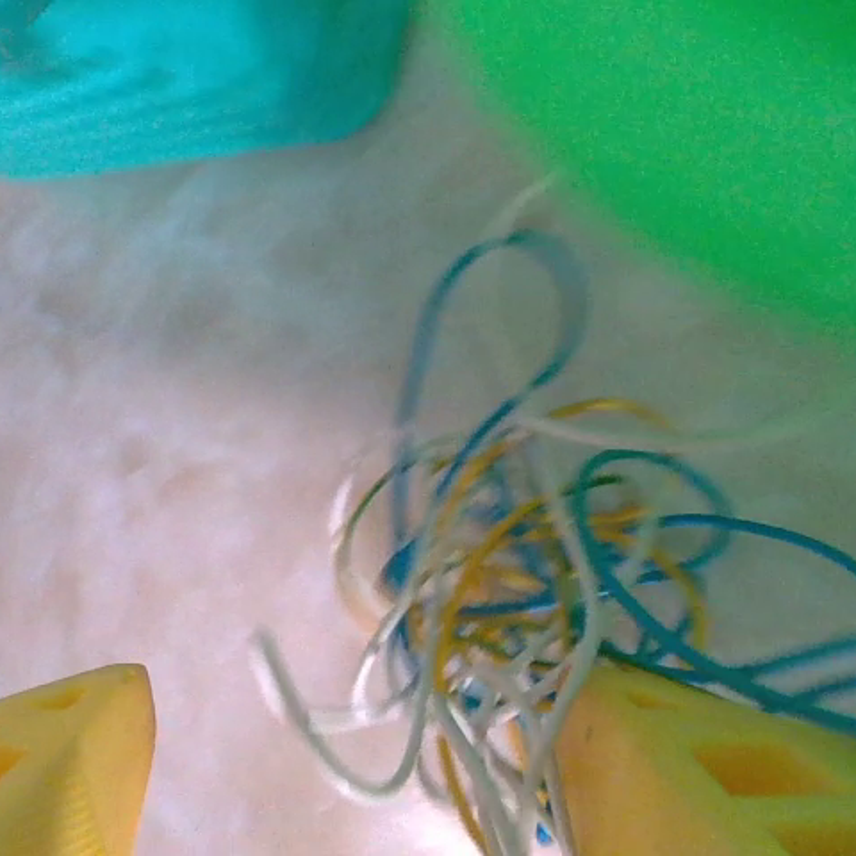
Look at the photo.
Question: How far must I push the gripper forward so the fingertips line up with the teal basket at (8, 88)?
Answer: 10.9 cm

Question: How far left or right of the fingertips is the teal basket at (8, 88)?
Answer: Left: 7.8 cm

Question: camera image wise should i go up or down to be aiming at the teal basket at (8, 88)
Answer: Up

